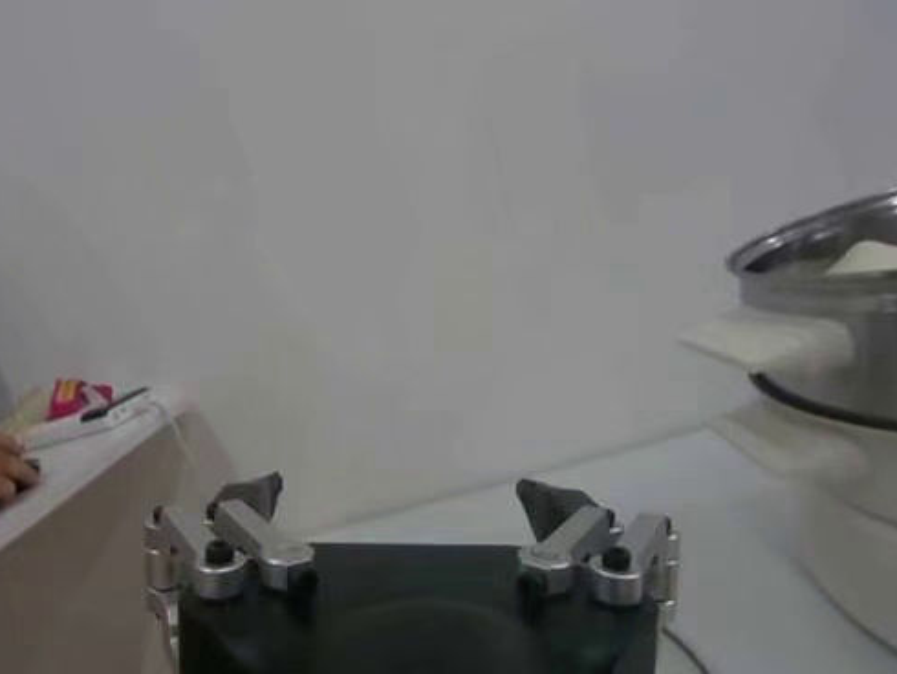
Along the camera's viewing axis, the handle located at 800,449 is 30.8 cm out.
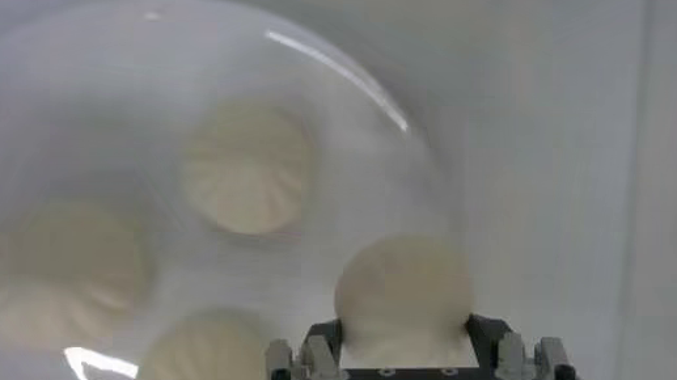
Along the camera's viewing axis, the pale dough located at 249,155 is 27.7 cm out.
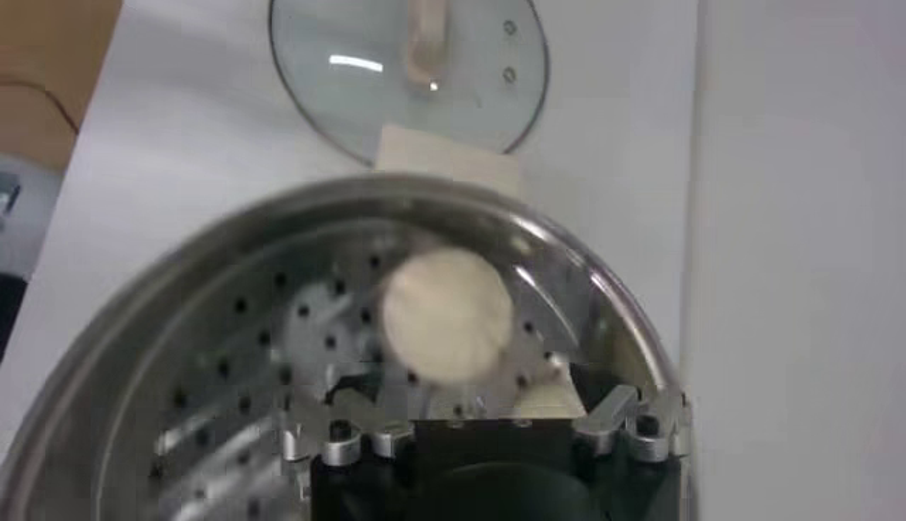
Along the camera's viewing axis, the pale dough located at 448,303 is 25.3 cm out.
